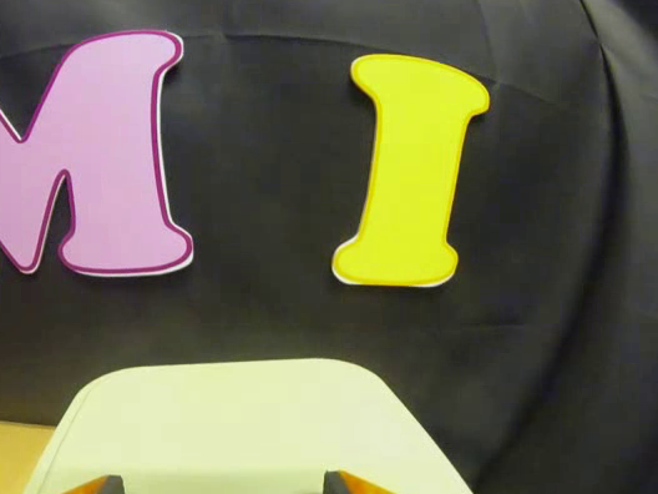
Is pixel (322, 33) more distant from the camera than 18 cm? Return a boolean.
True
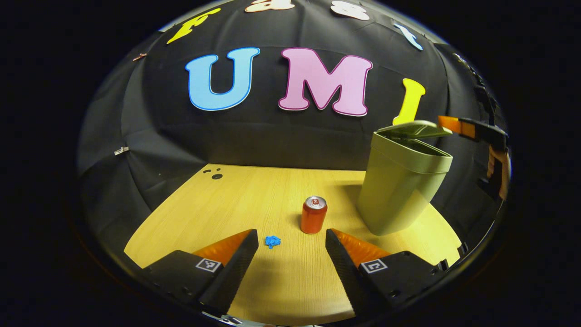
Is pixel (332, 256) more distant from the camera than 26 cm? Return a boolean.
False
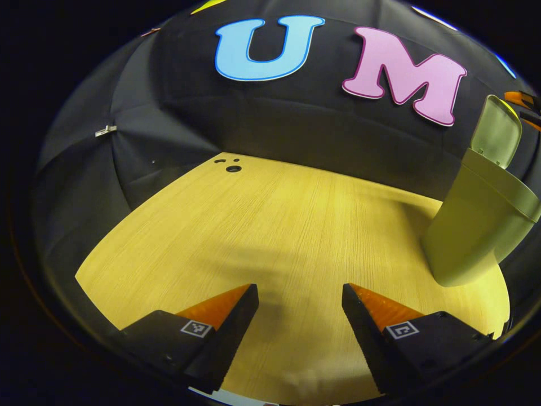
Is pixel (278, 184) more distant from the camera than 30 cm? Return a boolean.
True
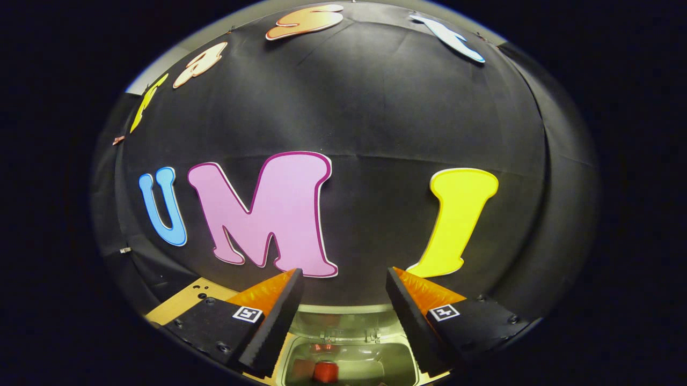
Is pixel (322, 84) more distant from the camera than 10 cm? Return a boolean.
True
